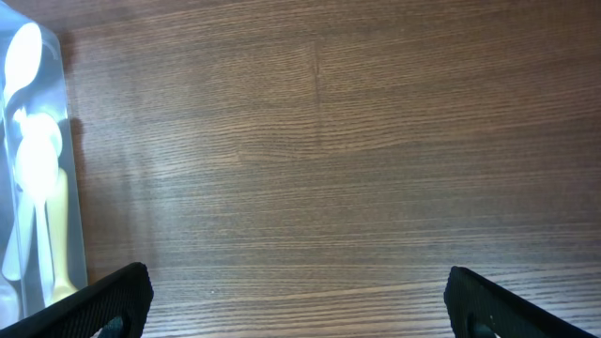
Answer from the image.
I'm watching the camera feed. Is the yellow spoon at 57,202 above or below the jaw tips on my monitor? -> In the image, the yellow spoon at 57,202 is above the jaw tips.
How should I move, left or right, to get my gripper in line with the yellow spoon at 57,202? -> I'm going with left.
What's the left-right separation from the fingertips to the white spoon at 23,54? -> 25.0cm to the left, roughly.
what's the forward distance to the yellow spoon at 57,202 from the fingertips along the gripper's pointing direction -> The yellow spoon at 57,202 is 16.7cm ahead.
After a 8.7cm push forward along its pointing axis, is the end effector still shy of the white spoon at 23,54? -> yes
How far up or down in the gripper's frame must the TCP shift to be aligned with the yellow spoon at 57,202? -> Move 7.3cm down.
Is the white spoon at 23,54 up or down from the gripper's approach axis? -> Move the gripper up.
